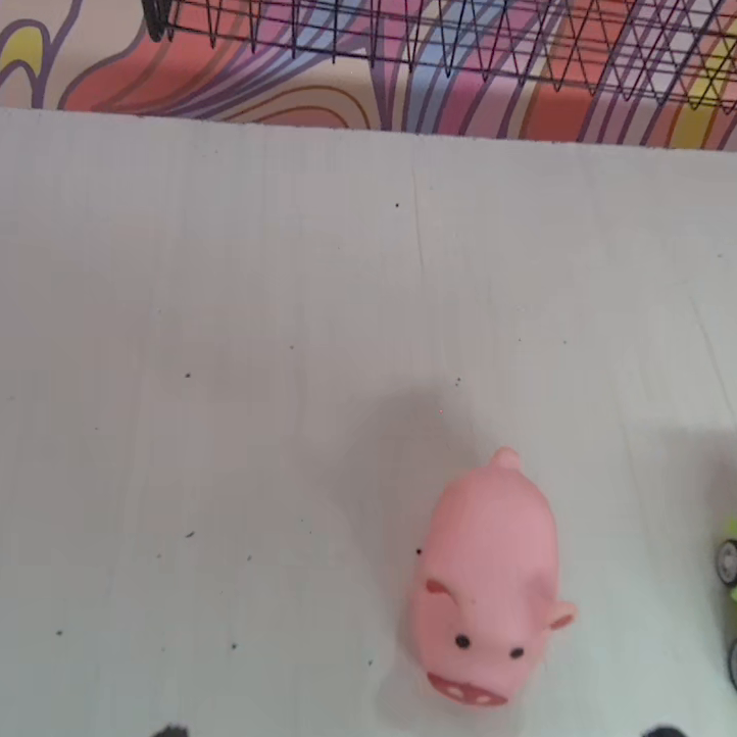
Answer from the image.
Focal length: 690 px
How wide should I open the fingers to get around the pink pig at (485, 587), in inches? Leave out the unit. 1.3
